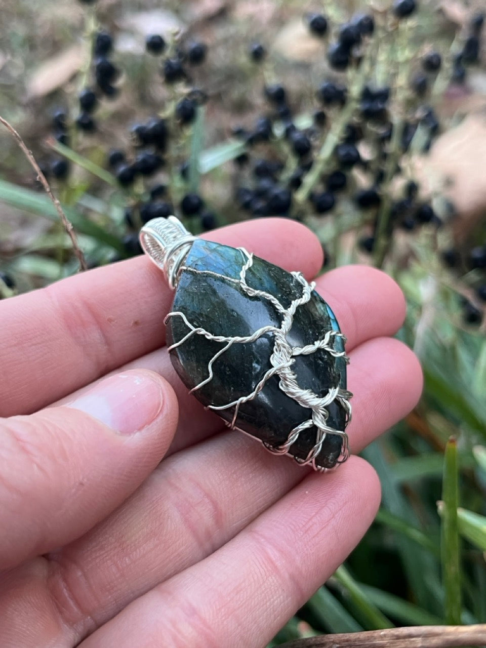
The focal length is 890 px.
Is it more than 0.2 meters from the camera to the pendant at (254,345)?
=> no
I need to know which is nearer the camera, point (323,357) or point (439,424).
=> point (323,357)
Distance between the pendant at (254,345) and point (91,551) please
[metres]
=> 0.046 meters
